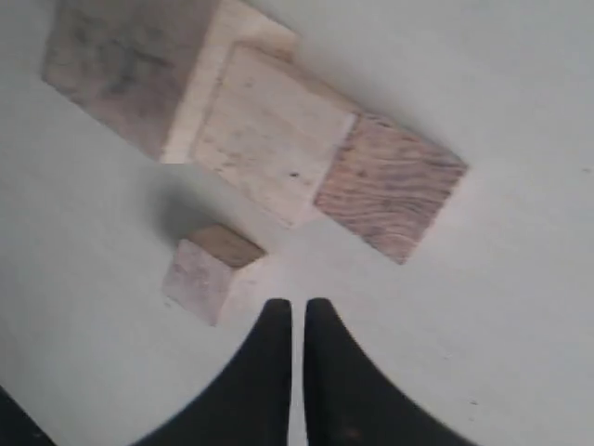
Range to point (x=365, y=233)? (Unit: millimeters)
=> 198 mm
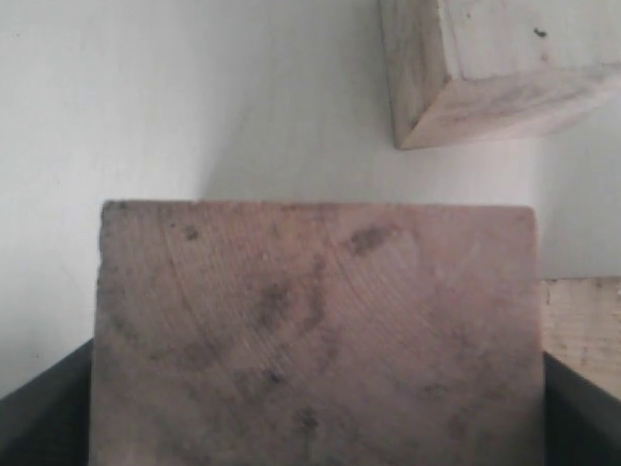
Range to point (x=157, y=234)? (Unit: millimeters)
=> 78 mm
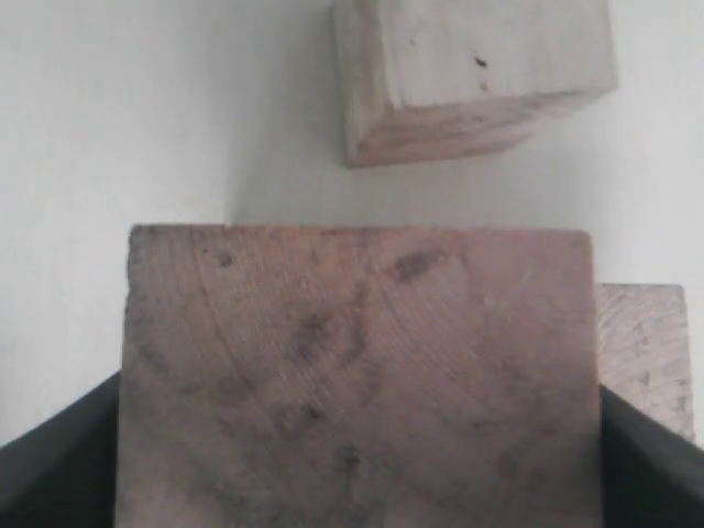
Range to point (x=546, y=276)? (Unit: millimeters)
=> 80 mm
